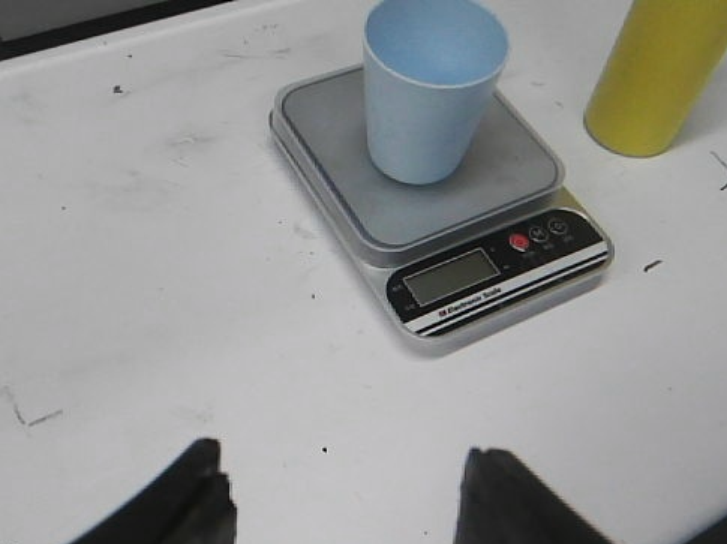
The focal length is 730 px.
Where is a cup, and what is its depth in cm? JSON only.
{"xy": [435, 53], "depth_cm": 40.9}
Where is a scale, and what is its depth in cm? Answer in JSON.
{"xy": [468, 254], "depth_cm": 42.9}
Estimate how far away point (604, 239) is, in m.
0.445
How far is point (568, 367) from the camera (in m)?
0.417
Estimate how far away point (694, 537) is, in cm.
37.0
